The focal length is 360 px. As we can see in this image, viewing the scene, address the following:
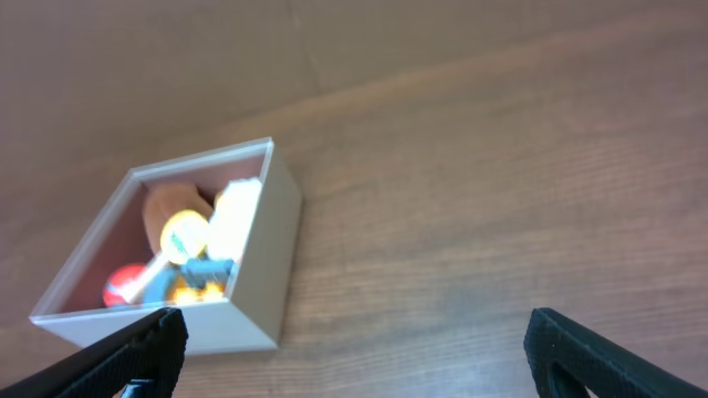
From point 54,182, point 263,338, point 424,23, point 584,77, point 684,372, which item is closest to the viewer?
point 684,372

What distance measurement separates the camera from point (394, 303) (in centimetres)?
31.9

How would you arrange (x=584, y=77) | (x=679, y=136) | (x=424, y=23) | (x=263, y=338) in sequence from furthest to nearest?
1. (x=424, y=23)
2. (x=584, y=77)
3. (x=679, y=136)
4. (x=263, y=338)

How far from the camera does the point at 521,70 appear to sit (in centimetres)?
50.9

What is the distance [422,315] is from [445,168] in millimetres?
182

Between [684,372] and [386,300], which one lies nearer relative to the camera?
[684,372]

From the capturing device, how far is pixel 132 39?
563 mm

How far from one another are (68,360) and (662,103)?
1.735 ft

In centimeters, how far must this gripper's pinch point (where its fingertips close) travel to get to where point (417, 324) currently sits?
22.4

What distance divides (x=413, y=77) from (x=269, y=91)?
24.9 cm

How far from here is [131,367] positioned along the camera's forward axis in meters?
0.07

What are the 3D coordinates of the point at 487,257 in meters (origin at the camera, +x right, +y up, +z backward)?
(0.124, -0.054, -0.324)

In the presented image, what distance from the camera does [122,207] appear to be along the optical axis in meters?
0.41

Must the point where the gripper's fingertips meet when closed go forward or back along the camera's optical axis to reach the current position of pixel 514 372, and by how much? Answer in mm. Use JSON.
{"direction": "forward", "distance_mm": 161}

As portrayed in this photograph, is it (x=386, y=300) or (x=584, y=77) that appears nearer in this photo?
(x=386, y=300)

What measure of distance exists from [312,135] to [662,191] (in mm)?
417

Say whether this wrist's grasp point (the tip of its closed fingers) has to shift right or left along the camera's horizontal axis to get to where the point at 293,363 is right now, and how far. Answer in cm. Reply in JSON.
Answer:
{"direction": "left", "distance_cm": 4.9}

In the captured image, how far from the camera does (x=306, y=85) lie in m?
0.62

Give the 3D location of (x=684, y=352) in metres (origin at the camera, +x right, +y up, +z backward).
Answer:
(0.221, -0.102, -0.236)

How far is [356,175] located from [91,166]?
57.4cm

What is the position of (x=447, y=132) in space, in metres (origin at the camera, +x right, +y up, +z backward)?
(0.124, 0.084, -0.462)

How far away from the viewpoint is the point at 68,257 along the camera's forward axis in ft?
1.68

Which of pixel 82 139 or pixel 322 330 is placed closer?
pixel 322 330

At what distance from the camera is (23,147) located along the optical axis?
71.2 cm

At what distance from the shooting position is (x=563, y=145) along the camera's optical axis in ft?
1.28

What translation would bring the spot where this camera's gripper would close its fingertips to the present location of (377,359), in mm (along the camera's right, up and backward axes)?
(22, -97, -195)

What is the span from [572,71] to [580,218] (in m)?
0.26
